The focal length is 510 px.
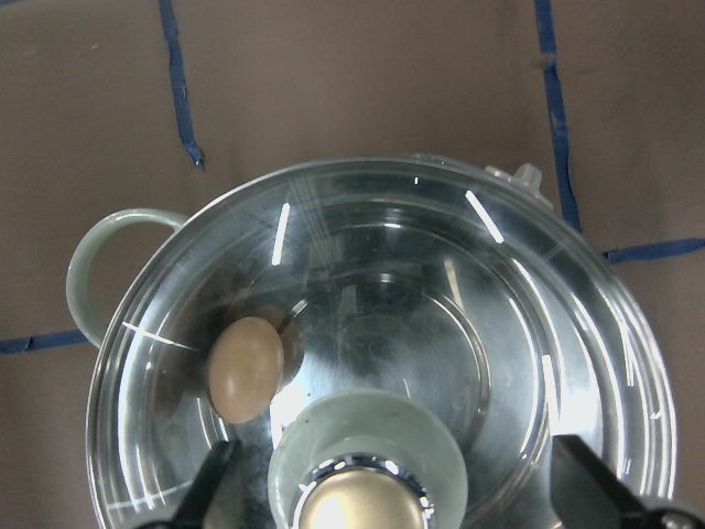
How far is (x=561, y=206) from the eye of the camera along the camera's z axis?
328 mm

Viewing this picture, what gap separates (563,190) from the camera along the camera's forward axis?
1.074ft

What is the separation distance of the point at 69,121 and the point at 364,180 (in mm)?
249

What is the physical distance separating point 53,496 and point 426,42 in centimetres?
41.2

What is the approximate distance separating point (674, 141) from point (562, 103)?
0.07 meters

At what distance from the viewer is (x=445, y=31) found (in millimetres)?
327

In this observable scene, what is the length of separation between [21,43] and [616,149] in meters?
0.41

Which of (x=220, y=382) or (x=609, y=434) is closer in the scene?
(x=609, y=434)

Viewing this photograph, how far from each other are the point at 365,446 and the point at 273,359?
0.433 ft

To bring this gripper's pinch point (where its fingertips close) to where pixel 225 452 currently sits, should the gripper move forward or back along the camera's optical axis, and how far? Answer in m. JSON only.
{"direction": "back", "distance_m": 0.024}

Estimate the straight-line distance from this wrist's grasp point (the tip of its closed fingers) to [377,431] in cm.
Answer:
1.2

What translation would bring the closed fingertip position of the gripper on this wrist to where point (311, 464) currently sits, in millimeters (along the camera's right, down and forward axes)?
(-26, 6, 6)

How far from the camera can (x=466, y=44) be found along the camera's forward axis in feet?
1.07

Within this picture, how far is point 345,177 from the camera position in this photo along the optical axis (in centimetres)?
21.5

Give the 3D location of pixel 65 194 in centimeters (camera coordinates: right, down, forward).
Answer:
(-20.4, -4.6, 35.3)

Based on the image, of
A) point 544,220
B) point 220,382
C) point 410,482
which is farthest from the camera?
point 220,382

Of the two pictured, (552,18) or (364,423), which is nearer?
(364,423)

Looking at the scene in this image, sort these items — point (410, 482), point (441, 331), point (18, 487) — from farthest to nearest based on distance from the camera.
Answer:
point (18, 487)
point (441, 331)
point (410, 482)

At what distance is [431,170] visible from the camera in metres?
0.21

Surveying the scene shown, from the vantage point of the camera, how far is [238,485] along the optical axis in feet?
0.47

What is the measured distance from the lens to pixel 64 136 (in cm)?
35.0

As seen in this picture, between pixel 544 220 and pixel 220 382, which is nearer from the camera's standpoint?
pixel 544 220

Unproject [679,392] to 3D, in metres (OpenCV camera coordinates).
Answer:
(0.207, 0.085, 0.329)

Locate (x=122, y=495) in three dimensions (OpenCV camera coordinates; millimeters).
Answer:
(-103, 102, 222)

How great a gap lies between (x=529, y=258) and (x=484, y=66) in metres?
0.16

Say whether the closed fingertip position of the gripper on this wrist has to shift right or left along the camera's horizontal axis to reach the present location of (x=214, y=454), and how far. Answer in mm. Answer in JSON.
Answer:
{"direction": "left", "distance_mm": 49}

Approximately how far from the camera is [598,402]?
0.22 m
